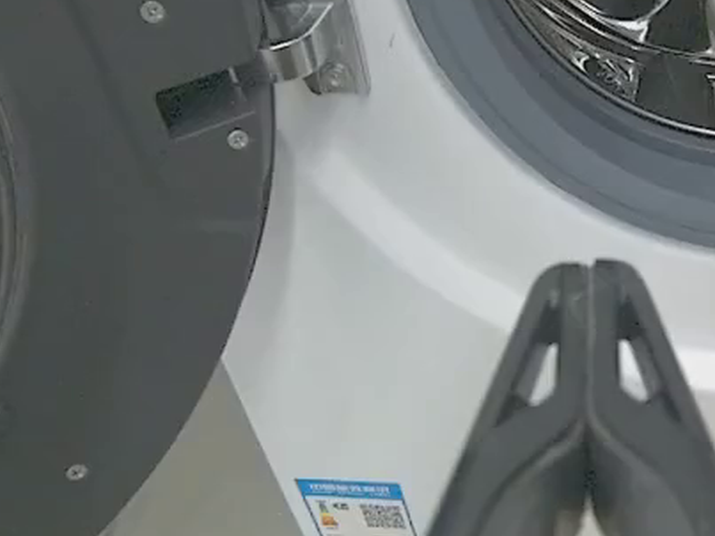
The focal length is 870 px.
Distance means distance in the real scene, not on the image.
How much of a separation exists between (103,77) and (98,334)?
0.102 metres

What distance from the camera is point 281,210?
436mm

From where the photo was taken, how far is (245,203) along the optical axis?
0.369 meters

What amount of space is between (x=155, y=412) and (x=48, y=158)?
4.86 inches

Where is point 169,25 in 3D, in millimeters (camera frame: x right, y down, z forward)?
(-63, -83, 323)

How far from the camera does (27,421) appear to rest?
0.376 meters

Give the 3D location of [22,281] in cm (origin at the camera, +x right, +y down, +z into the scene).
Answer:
(-11.4, 0.4, 34.7)

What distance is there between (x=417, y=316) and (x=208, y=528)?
37.6 cm

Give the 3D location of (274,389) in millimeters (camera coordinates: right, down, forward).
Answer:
(-46, 69, 528)

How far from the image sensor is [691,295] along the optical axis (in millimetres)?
418

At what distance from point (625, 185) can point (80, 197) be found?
222 mm

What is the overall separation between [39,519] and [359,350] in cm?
16.2

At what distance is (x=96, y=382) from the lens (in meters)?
0.382

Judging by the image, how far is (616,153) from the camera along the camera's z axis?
1.324 feet

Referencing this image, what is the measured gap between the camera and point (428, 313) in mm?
453

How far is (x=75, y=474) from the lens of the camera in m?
0.399

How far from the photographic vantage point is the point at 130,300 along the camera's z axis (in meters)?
0.369
